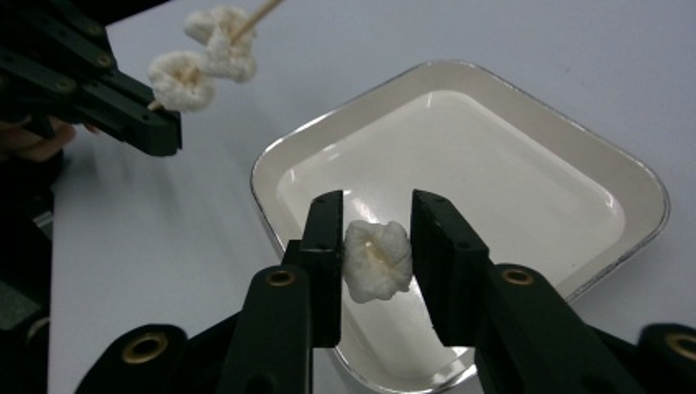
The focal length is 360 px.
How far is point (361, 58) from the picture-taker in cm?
27.3

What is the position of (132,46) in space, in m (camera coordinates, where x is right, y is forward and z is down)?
(-0.220, 0.362, -0.153)

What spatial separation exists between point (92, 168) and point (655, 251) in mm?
331

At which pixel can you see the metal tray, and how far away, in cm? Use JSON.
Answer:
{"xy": [632, 184], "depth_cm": 15.2}

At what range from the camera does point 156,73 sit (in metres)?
0.17

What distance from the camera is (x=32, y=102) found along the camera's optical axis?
0.16 metres

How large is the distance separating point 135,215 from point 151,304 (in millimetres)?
67

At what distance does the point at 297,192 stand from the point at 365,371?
0.336ft

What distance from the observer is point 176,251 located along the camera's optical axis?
0.19 metres

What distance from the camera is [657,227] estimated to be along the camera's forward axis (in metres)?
0.13

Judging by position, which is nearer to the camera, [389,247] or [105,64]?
[389,247]

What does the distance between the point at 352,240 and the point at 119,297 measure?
0.16m

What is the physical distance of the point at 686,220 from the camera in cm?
15.1

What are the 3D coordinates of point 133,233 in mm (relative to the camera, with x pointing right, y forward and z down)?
(-125, 208, 22)

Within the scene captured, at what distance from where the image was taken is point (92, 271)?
0.20 meters

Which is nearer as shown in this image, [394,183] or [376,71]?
[394,183]

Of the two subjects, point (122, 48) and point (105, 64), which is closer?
point (105, 64)

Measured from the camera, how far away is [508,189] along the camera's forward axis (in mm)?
175
